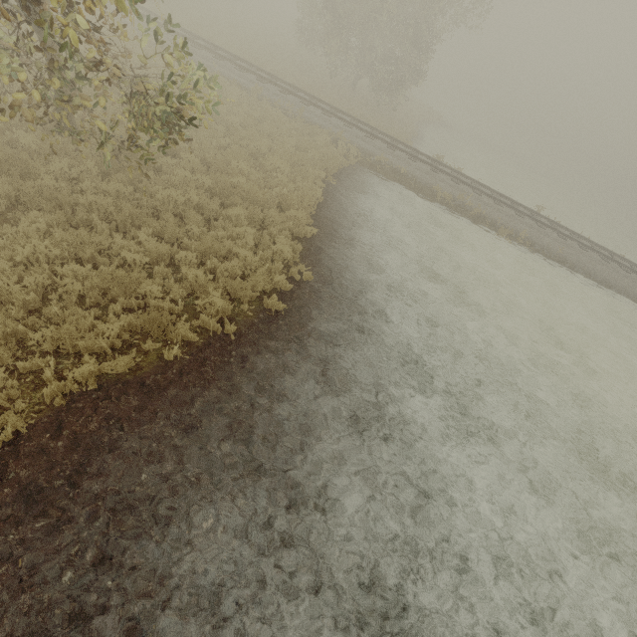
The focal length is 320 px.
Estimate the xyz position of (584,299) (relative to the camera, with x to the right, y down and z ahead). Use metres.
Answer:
(14.05, -1.02, 16.81)

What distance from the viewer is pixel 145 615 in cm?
369

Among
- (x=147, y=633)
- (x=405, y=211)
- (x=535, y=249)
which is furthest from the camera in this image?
(x=535, y=249)

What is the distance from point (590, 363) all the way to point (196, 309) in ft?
46.4

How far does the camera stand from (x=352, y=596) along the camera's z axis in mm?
4531

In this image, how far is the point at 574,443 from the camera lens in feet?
28.2

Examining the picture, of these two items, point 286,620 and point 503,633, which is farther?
point 503,633

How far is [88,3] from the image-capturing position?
365 cm

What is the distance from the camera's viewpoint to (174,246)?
7543mm

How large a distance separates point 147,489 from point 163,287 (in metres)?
3.99

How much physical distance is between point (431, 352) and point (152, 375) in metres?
6.81

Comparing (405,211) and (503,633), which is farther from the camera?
(405,211)

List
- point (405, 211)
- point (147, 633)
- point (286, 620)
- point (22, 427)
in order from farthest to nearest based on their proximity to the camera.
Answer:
point (405, 211) → point (22, 427) → point (286, 620) → point (147, 633)

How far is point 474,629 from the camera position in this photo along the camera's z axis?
4.84 m

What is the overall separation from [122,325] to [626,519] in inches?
467

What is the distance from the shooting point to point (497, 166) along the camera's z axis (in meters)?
32.2

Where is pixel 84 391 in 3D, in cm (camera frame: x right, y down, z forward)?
(-364, 114, 495)

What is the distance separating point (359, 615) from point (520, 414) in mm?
6493

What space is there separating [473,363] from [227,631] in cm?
811

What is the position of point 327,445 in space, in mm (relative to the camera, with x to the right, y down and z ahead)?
(174, 2333, 5855)

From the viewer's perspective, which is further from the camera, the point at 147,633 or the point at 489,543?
the point at 489,543

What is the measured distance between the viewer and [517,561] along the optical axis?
228 inches

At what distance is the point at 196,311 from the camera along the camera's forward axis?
6.56 m
